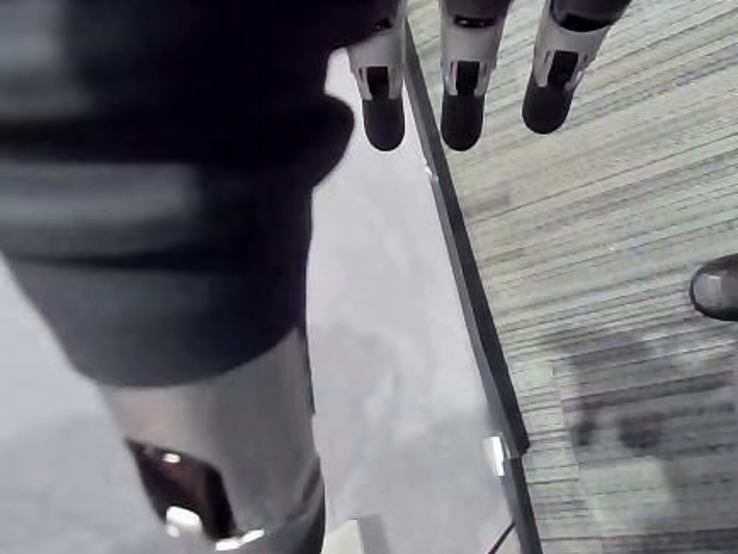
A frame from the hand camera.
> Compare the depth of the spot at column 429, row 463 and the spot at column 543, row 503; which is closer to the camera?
the spot at column 429, row 463
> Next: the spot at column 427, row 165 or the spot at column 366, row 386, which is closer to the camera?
the spot at column 366, row 386
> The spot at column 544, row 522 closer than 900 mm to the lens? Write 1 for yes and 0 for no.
1
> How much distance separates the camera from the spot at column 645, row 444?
570 mm
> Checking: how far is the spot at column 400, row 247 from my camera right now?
556 mm
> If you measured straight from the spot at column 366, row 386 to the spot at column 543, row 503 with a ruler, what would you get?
351 mm
